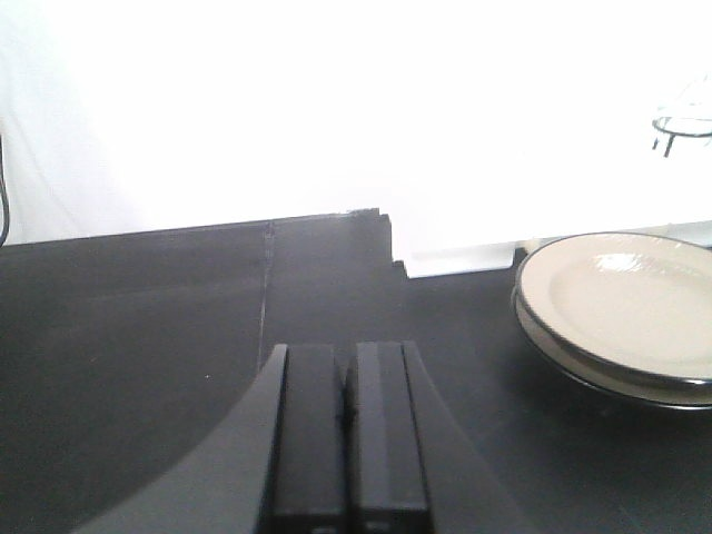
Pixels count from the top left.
What's the distance from my viewpoint to the spot at pixel (699, 398), in m?
It's 0.420 m away.
Looking at this photo, what's the depth of the spot at pixel (179, 63), in m?
That's 0.745 m.
I'm checking: the spot at pixel (623, 296) further than 0.38 m from the camera? Write 1 for yes and 0 for no.
1
